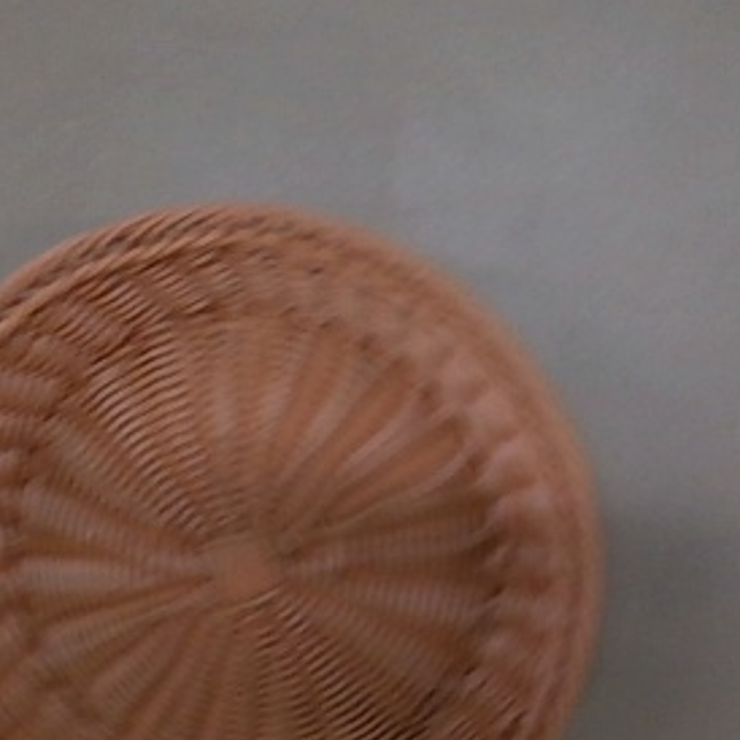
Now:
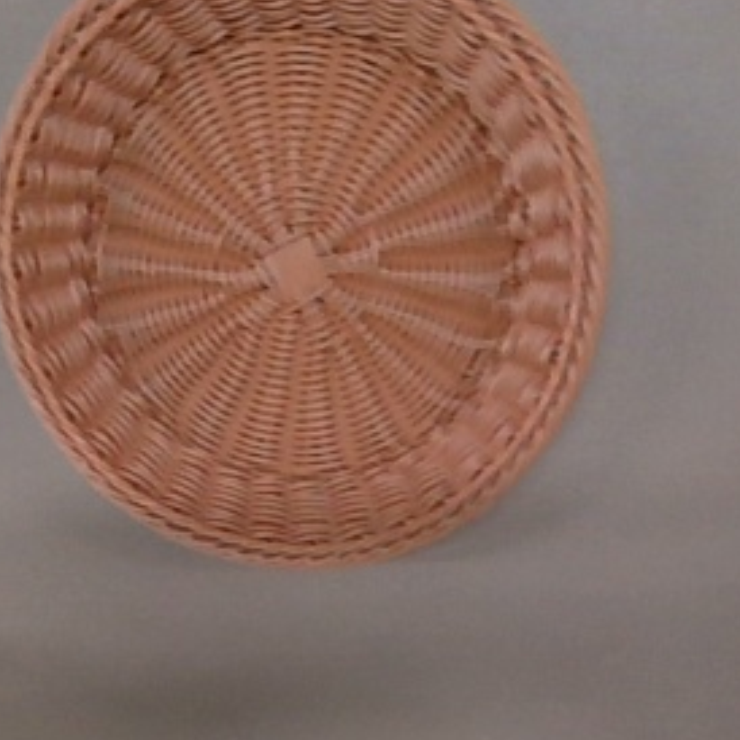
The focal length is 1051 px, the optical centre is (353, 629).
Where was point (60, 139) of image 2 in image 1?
[0, 389]
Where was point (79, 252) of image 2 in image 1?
[8, 499]
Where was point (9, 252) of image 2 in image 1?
out of view
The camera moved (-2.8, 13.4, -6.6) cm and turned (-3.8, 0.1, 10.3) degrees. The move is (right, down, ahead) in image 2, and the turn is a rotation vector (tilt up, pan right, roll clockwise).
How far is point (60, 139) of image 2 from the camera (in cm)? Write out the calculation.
Same point in image 1: (0, 389)
Lens distortion: small
With the camera's turn undone = (0, 389) rotated by (3.8, -0.1, -10.3) degrees = (-52, 383)
Parallax in y = 383 - 139 = 244 px
Pixels from centre = 383 - 629 = -246 px
Depth = (focal length * move down - pixels from centre * move ahead) / parallax = (1051 * 13.4 - (-246) * (-6.6)) / 244 = (14083.4 - 1623.6) / 244 = 12459.8 / 244 = 51.1 cm
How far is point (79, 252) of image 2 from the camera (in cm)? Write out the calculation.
Same point in image 1: (8, 499)
Lens distortion: small
With the camera's turn undone = (8, 499) rotated by (3.8, -0.1, -10.3) degrees = (-21, 493)
Parallax in y = 493 - 252 = 241 px
Pixels from centre = 493 - 629 = -136 px
Depth = (focal length * move down - pixels from centre * move ahead) / parallax = (1051 * 13.4 - (-136) * (-6.6)) / 241 = (14083.4 - 897.6) / 241 = 13185.8 / 241 = 54.7 cm
